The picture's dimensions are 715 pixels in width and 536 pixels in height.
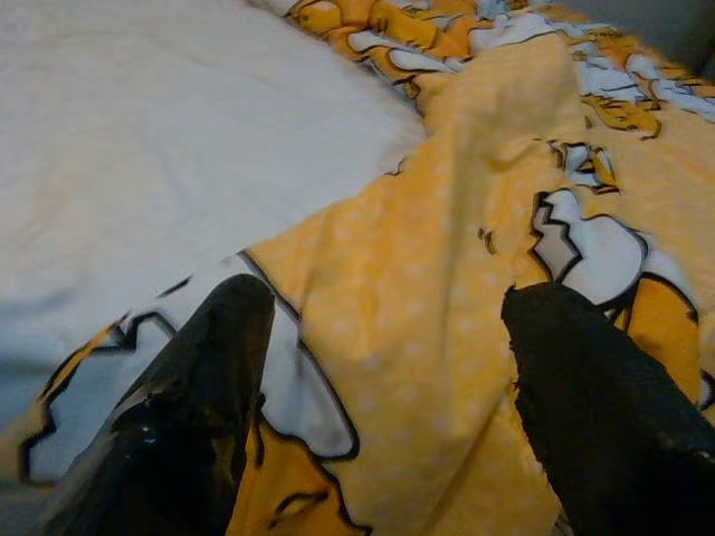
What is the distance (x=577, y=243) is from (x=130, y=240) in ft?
1.124

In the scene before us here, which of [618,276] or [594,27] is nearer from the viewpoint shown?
[618,276]

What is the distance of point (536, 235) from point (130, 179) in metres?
0.363

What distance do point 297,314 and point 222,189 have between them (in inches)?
7.44

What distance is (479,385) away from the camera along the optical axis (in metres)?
0.294

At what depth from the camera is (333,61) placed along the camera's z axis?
2.288 feet

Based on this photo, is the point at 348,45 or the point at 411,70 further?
the point at 348,45

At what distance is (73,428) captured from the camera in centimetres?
26.8

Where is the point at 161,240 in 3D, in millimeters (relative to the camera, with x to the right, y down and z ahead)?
(-157, -20, 367)

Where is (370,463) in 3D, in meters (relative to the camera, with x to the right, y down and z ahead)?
(0.009, 0.126, 0.289)

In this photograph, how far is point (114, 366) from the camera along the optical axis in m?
0.273

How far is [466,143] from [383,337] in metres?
0.191

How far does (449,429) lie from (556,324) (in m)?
0.226

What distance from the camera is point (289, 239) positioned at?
0.343m

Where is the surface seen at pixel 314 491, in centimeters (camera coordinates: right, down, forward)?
(-2.8, 15.2, 30.5)

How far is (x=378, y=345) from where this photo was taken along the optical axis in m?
0.280

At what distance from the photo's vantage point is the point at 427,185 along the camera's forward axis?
1.138ft

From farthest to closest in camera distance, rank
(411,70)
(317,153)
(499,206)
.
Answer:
(411,70) → (317,153) → (499,206)

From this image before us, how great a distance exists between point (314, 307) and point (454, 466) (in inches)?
5.52

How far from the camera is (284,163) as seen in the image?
1.545 feet

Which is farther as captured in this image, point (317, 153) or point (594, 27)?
point (594, 27)

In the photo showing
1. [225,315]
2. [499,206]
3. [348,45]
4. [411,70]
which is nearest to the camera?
[225,315]

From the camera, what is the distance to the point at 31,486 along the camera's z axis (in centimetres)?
27.2
